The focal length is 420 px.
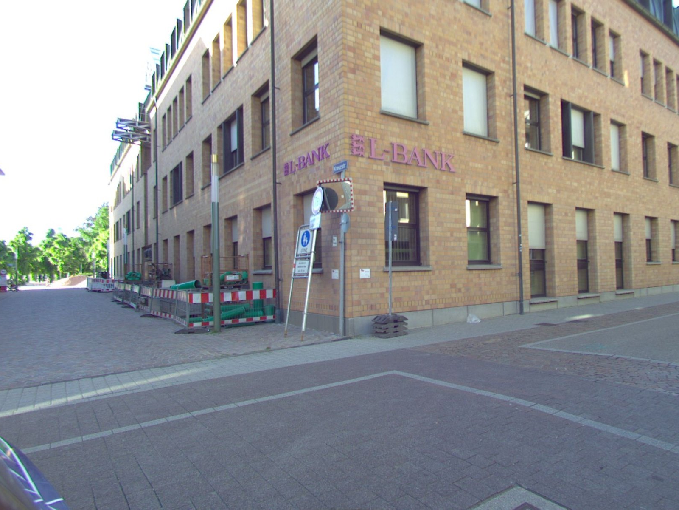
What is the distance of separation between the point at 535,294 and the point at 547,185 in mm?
3621

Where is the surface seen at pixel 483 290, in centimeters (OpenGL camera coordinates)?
(416, -101, -1204)

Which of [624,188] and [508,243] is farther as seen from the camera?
[624,188]

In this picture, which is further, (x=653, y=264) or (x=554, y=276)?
(x=653, y=264)

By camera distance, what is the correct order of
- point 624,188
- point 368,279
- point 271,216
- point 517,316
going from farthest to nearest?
point 624,188 > point 271,216 > point 517,316 > point 368,279

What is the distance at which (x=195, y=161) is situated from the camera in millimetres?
20370

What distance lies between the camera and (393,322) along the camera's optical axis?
936cm

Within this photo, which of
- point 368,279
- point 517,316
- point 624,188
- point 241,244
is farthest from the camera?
point 624,188

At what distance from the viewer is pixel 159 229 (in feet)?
90.3

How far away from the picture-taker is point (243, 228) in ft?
48.8

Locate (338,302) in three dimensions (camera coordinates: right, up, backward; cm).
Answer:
(-2, -108, -982)

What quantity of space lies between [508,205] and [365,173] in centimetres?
552

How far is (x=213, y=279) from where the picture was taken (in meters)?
12.3

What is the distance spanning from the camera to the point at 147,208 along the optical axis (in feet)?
107

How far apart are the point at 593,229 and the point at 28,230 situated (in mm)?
81811

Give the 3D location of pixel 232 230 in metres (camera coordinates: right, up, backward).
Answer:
(-4.22, 0.95, -16.91)

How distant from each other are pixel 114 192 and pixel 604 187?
49.5m

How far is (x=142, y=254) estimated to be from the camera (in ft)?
111

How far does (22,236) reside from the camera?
69.9 metres

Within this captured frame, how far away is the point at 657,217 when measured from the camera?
19.2 meters

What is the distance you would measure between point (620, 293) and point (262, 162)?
14.7 m

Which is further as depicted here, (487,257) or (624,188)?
(624,188)

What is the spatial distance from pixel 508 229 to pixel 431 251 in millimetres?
3396
